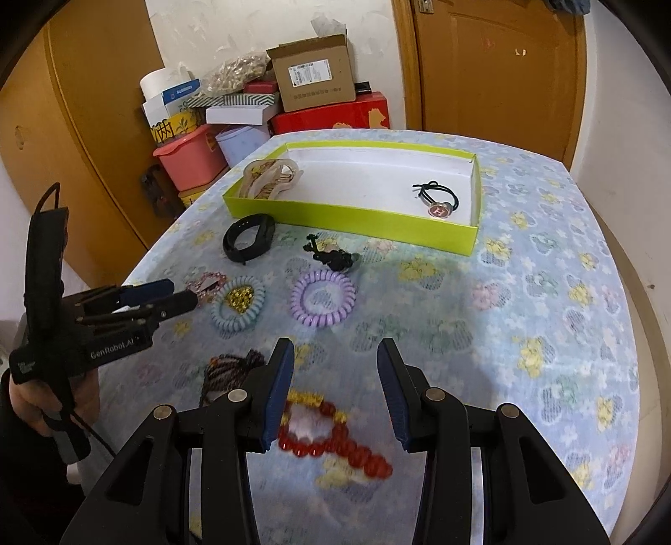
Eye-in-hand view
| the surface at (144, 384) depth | 6.8in |
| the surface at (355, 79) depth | 29.3in |
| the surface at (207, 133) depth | 28.4in |
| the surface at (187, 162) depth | 28.8in |
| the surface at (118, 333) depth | 4.5in |
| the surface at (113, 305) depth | 6.9in |
